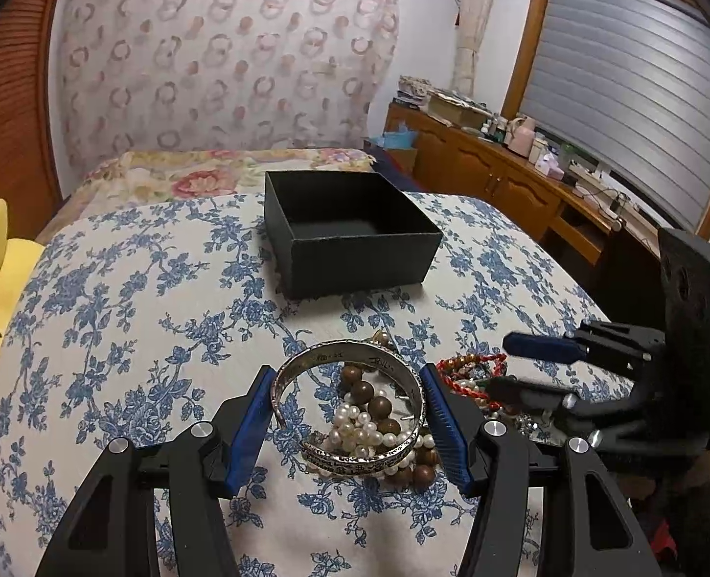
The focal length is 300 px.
the surface at (x=398, y=136) depth estimate	1.79m
the surface at (x=279, y=265) depth estimate	0.24m
the surface at (x=569, y=163) depth estimate	1.28m
